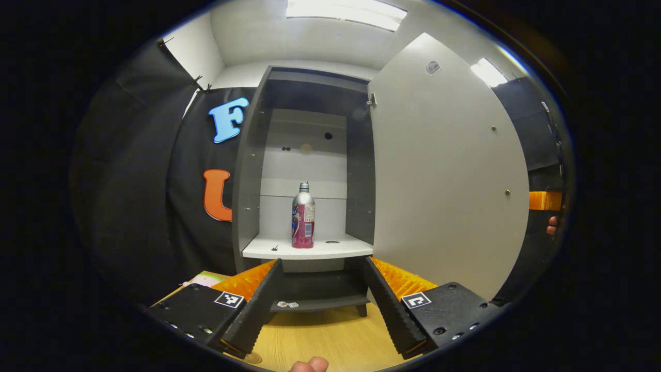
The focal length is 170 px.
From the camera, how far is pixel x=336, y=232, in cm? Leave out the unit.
60.9
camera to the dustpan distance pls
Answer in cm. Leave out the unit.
Can't see any dustpan
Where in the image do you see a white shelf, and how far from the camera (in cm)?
x=310, y=253, 35.3 cm
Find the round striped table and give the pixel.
No round striped table in view
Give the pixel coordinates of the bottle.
x=303, y=216
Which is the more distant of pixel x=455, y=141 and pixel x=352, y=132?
pixel x=352, y=132
